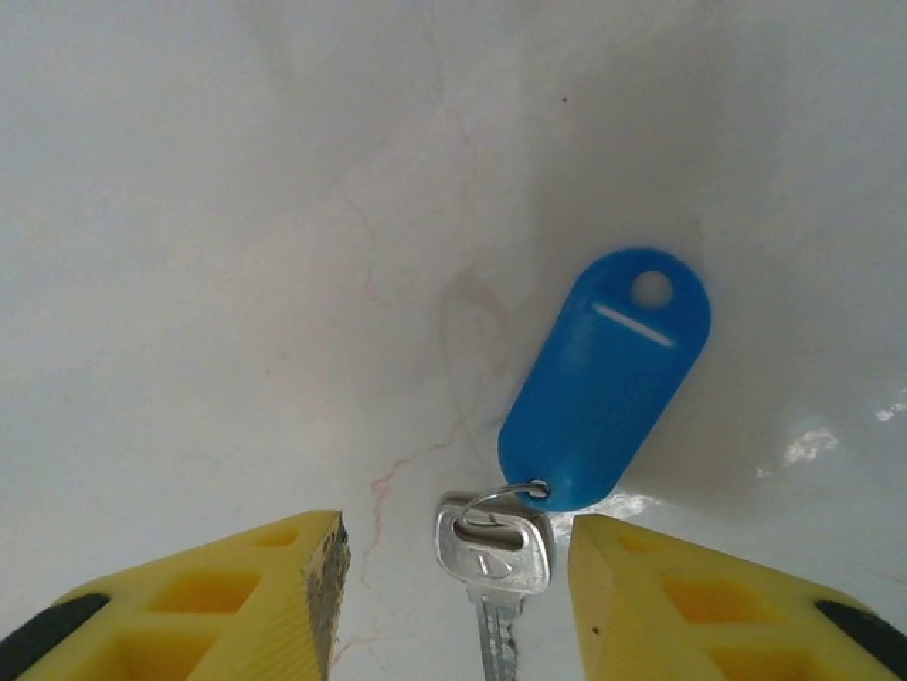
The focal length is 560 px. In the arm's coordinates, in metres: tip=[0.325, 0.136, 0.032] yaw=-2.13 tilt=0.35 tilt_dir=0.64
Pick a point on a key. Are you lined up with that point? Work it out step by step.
Key: pixel (495, 551)
Spot straight below the gripper: (486, 483)
Gap right in the picture ≈ 0.002 m
Gap up in the picture ≈ -0.015 m
Picture right, in the arm's axes = (cos(yaw), sin(yaw)) = (cos(-2.13), sin(-2.13)) = (-0.531, -0.848)
Picture up, in the arm's axes = (-sin(yaw), cos(yaw)) = (0.848, -0.531)
Move = gap right × picture right + gap up × picture up = 0.002 × (-0.531, -0.848) + (-0.015) × (0.848, -0.531) = (-0.014, 0.006) m
New position = tip + move = (0.325, 0.136) + (-0.014, 0.006) = (0.311, 0.142) m
Distance to move = √((-0.014)² + 0.006²) = 0.015 m
Lined up (within 0.02 m)? 0.015 < 0.02, so yes
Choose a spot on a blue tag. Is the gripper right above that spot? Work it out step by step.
Blue tag: pixel (608, 380)
Spot straight below the gripper: (486, 483)
Gap right in the picture ≈ 0.020 m
Gap up in the picture ≈ 0.026 m
Picture right, in the arm's axes = (cos(yaw), sin(yaw)) = (cos(-2.13), sin(-2.13)) = (-0.531, -0.848)
Picture up, in the arm's axes = (-sin(yaw), cos(yaw)) = (0.848, -0.531)
Move = gap right × picture right + gap up × picture up = 0.020 × (-0.531, -0.848) + 0.026 × (0.848, -0.531) = (0.011, -0.031) m
New position = tip + move = (0.325, 0.136) + (0.011, -0.031) = (0.336, 0.105) m
Distance to move = √(0.011² + (-0.031)²) = 0.033 m
Lined up (within 0.02 m)? 0.033 ≥ 0.02, so no
